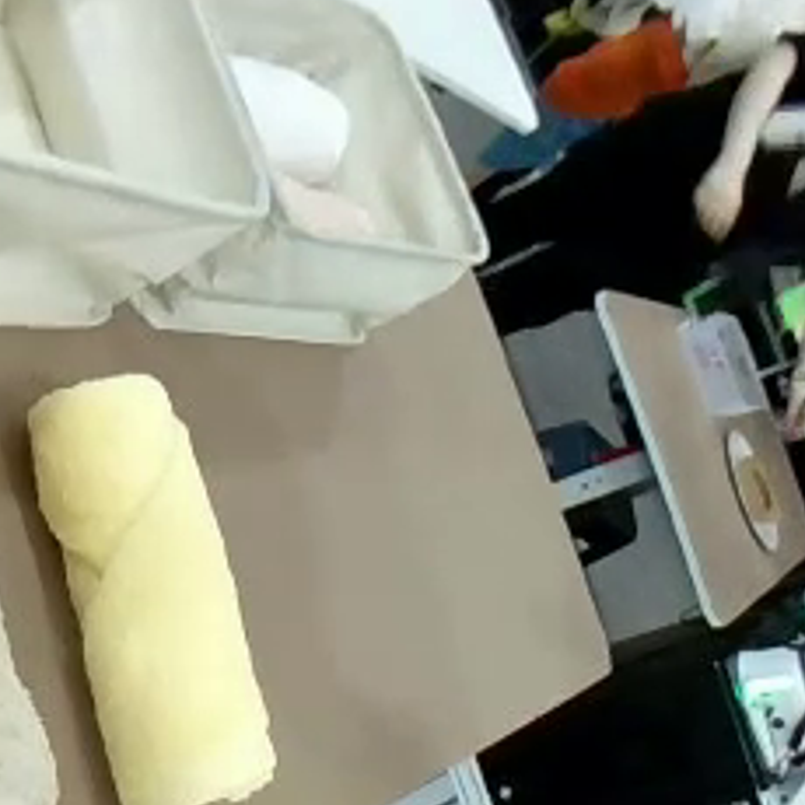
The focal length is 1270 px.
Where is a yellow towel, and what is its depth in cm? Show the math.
Pixel: (113, 460)
Edge pixels: (93, 384), (206, 803)
Apparent span = sqrt((206 - 93)^2 + (803 - 384)^2) = 434 px
True span: about 20.3 cm
Distance = focal length * true span / apparent span = 1270 * 20.3 / 434 = 59.4 cm
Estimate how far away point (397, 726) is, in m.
0.837
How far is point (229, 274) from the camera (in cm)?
72.7
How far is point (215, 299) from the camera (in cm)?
76.9
